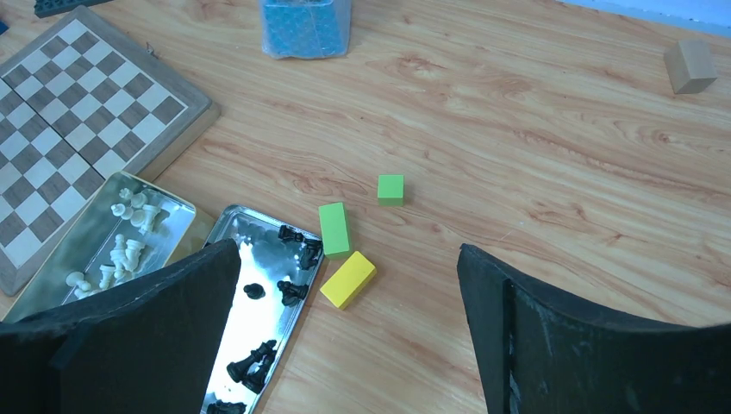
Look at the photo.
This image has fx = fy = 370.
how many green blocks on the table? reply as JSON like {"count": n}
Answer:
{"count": 2}
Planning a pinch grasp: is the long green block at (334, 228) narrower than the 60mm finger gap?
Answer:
Yes.
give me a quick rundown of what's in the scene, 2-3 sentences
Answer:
Wood-grain tabletop seen between two dark gripper fingers, with two green blocks and a yellow one near the middle. On the left there's a folding chessboard and metal trays holding white and black chess pieces. A blue wrapped object sits at the top and a plain tan block is at the upper right.
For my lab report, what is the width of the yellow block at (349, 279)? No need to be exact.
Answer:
Approximately 29mm.
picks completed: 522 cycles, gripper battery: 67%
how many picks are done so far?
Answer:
522 cycles
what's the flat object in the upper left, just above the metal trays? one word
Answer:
chessboard
